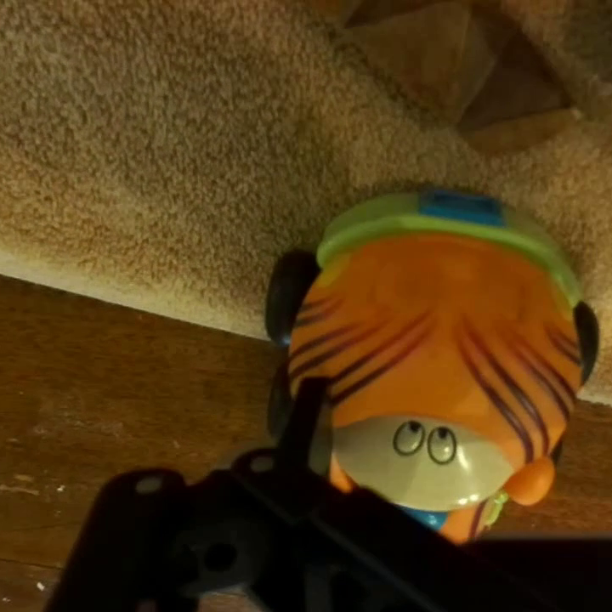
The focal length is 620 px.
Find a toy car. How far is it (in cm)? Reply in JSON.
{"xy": [431, 311], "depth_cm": 14.9}
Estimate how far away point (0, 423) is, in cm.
25.7
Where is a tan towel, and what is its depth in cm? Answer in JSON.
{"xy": [98, 147], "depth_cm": 17.8}
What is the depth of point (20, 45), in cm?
16.3
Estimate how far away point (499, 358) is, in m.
0.15
